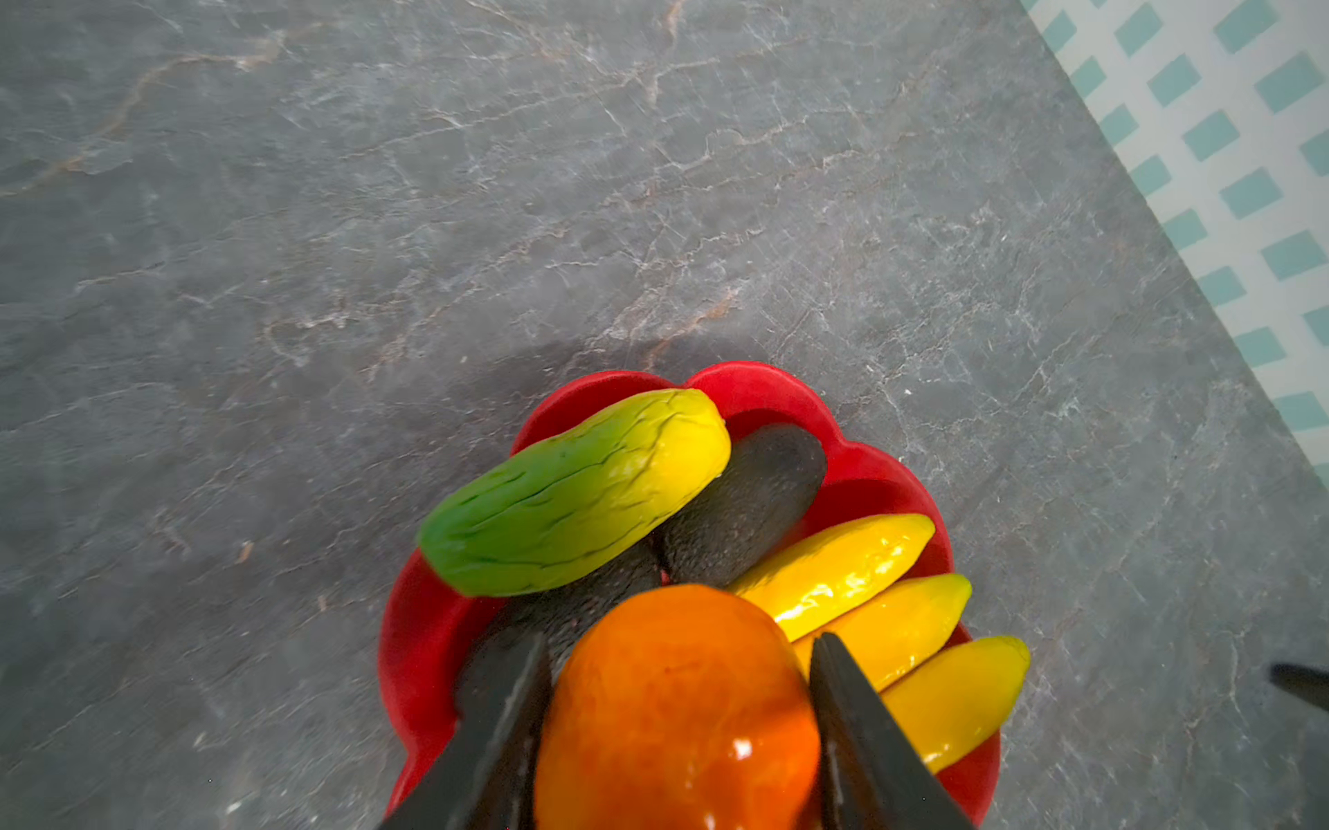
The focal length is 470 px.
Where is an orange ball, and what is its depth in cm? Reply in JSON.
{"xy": [680, 741], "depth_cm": 7.5}
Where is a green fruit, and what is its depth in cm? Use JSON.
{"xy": [561, 508], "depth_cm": 16.4}
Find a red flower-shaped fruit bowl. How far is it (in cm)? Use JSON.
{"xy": [436, 620], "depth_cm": 17.9}
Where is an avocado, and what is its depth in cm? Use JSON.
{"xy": [727, 528], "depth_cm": 20.9}
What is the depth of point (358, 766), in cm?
19.5
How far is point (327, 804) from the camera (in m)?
0.189
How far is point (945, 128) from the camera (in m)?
0.410
